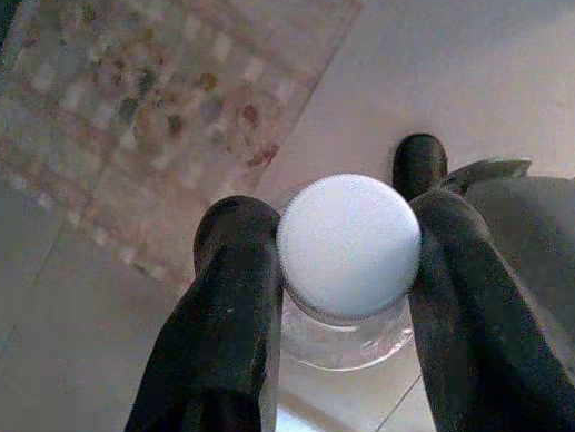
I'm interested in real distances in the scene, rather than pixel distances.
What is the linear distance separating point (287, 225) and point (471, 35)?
0.57 meters

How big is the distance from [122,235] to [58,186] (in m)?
0.12

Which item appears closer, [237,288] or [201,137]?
[237,288]

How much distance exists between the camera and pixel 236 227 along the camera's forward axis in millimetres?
85

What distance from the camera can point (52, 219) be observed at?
28.63 inches

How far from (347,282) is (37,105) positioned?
2.406 feet

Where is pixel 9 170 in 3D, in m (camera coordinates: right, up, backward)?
(-0.432, 0.071, -0.718)

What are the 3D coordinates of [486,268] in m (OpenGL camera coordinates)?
(0.030, -0.008, -0.068)

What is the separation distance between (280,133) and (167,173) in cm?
18.1

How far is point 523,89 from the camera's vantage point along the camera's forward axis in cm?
55.7

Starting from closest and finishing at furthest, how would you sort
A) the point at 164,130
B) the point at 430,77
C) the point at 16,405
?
the point at 430,77, the point at 164,130, the point at 16,405

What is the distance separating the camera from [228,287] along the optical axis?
6.8cm

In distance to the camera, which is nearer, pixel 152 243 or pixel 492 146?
pixel 492 146

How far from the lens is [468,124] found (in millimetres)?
577

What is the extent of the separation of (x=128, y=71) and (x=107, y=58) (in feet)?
0.12

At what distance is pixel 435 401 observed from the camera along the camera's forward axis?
8.0 centimetres

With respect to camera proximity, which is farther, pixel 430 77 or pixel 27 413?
pixel 27 413

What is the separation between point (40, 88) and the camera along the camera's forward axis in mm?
674

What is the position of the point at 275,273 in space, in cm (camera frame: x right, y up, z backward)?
(-0.2, -1.0, -7.7)

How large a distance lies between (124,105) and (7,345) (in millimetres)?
492

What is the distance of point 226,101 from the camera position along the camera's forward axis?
2.072 feet

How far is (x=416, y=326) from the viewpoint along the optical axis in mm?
88

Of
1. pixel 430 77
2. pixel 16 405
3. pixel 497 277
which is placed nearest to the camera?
pixel 497 277
